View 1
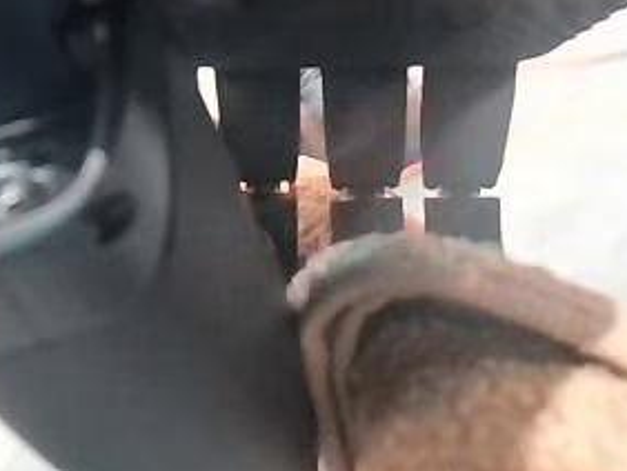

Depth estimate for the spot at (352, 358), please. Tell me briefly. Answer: I'd estimate 85 mm.
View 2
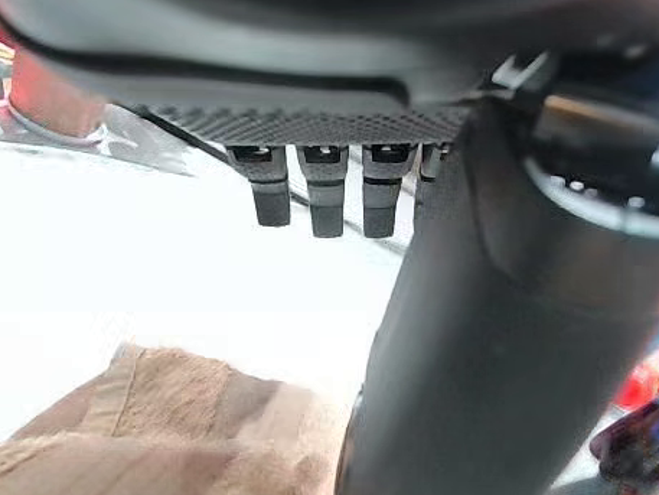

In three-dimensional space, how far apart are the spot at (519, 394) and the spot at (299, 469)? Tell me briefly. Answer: Estimated: 94 mm.
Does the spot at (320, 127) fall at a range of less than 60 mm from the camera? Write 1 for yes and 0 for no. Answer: 0
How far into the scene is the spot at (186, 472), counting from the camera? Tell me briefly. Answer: That's 124 mm.
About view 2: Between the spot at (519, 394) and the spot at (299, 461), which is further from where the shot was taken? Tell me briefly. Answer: Farther: the spot at (299, 461)
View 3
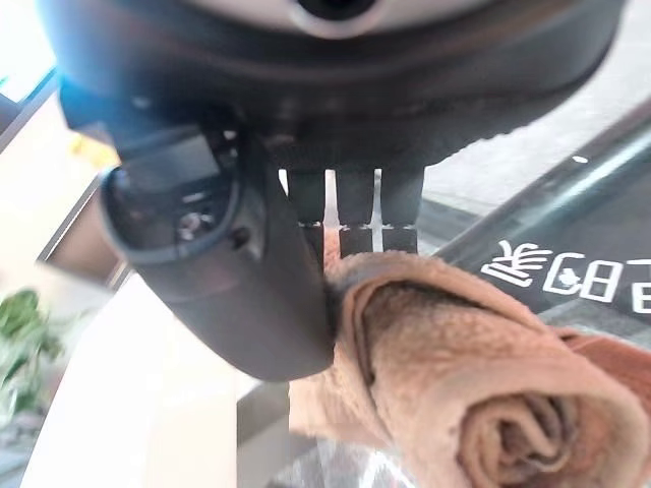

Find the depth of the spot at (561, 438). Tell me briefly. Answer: The spot at (561, 438) sits about 68 mm away.
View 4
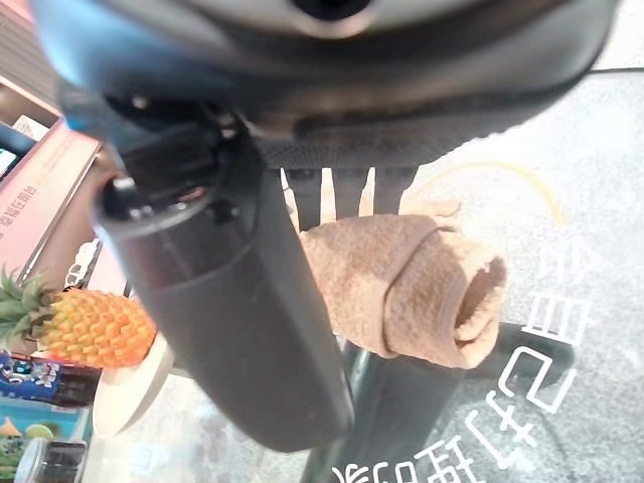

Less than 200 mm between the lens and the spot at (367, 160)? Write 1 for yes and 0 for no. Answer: 1
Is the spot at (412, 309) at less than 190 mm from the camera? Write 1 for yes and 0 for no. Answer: 1
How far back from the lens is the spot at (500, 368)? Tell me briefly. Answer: The spot at (500, 368) sits about 152 mm away.
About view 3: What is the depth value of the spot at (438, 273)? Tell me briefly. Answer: It's roughly 76 mm from the lens.
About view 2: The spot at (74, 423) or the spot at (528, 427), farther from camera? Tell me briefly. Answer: The farther one is the spot at (74, 423).
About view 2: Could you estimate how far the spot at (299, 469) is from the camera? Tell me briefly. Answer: Roughly 136 mm.
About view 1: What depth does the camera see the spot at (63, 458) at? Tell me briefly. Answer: Close to 74 mm.
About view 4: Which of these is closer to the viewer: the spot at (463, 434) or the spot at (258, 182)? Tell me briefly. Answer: the spot at (258, 182)
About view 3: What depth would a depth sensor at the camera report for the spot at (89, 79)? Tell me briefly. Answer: The depth is 47 mm.
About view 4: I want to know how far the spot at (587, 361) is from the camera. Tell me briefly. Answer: Estimated at 132 mm.
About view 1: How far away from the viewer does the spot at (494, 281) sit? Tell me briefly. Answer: About 78 mm from the camera.
